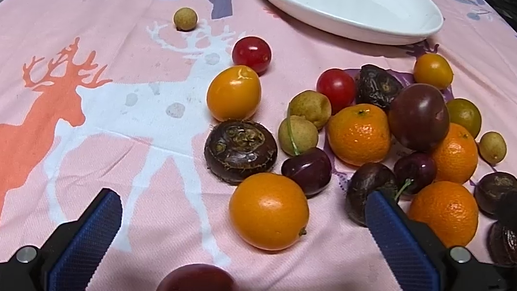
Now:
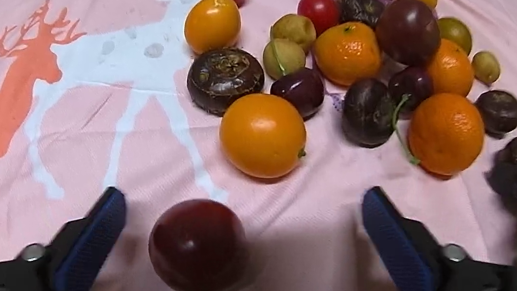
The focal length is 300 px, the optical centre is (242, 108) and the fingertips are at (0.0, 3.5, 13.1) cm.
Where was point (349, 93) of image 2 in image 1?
[355, 176]
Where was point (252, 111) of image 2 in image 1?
[261, 190]
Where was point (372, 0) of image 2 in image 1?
[389, 78]
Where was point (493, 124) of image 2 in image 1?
[491, 207]
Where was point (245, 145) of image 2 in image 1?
[251, 221]
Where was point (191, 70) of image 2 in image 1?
[209, 138]
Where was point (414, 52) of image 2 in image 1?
[421, 141]
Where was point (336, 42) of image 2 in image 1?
[349, 125]
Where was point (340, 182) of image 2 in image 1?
[336, 258]
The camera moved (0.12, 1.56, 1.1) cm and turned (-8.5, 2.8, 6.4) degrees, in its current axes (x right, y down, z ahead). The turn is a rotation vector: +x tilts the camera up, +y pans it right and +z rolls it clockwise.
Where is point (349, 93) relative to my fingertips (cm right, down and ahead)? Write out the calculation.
Same point in image 1: (355, 176)
Lens distortion: too large to triangulate
Depth by eye ≈ 14.4 cm
Right of the camera ≈ 5.4 cm
Down from the camera ≈ -0.8 cm
Offset = (right, down, depth) - fingertips = (5.4, -0.8, 14.4) - (0.0, 3.5, 13.1) = (5.4, -4.3, 1.3) cm
If I closed now, would that point be between the fingertips? no
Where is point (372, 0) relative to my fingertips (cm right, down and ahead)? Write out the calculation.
Same point in image 1: (389, 78)
Lens distortion: too large to triangulate
Depth by eye ≈ 20.5 cm
Right of the camera ≈ 10.0 cm
Down from the camera ≈ -8.4 cm
Offset = (right, down, depth) - fingertips = (10.0, -8.4, 20.5) - (0.0, 3.5, 13.1) = (10.0, -11.9, 7.4) cm
If I closed now, would that point be between the fingertips? no
